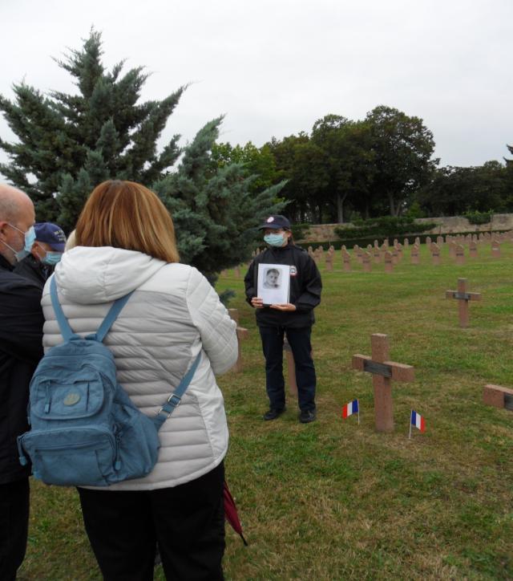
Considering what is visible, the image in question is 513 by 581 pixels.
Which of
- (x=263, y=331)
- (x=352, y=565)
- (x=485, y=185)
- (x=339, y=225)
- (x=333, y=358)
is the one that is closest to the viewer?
(x=352, y=565)

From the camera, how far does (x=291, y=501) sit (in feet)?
10.9

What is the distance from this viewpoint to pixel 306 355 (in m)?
4.57

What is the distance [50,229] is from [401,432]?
3.30 meters

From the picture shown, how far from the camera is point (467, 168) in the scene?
61156 mm

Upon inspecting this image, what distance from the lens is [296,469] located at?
3.78 m

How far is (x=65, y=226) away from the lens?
7754mm

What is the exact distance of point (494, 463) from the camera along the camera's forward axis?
3.71 metres

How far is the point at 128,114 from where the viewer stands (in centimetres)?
852

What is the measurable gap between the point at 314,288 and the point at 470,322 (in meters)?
5.38

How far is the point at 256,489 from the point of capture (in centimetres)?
352

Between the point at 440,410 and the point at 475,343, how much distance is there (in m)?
2.84

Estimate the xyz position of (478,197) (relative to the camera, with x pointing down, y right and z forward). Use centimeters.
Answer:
(-1142, 2733, 6119)

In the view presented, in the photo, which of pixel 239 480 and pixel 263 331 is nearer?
pixel 239 480

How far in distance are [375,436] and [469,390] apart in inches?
63.9

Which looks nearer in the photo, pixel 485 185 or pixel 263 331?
pixel 263 331

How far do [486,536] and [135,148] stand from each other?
7.67 meters

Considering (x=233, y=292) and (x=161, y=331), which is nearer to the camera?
(x=161, y=331)

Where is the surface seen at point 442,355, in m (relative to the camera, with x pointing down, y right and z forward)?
(0.88, 2.51, 6.68)

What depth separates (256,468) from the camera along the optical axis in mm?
3852

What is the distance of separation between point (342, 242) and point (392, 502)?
41882 millimetres

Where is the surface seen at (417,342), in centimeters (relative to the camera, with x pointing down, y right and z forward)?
(79, 247, 762)

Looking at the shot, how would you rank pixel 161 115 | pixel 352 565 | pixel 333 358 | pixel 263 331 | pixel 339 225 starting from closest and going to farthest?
pixel 352 565
pixel 263 331
pixel 333 358
pixel 161 115
pixel 339 225
